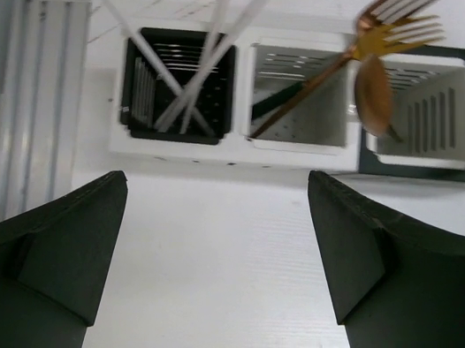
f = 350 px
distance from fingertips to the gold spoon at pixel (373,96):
10 cm
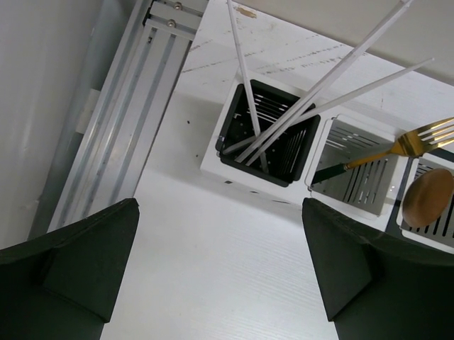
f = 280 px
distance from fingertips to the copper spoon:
16 cm
